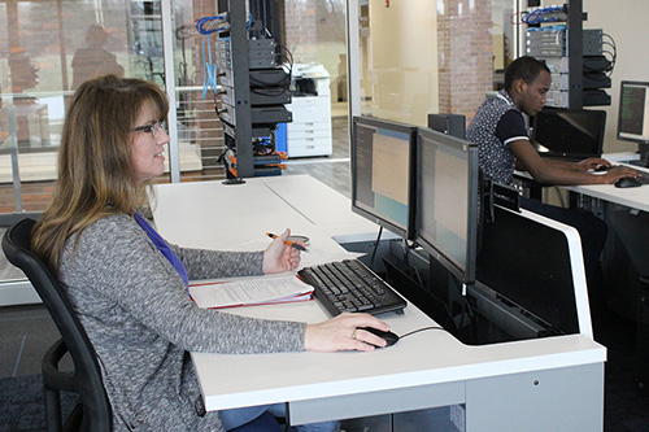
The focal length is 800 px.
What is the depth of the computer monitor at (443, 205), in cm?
184.0
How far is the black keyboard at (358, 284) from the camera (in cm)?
199.9
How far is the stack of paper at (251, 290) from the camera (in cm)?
205.3
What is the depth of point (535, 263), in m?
1.810
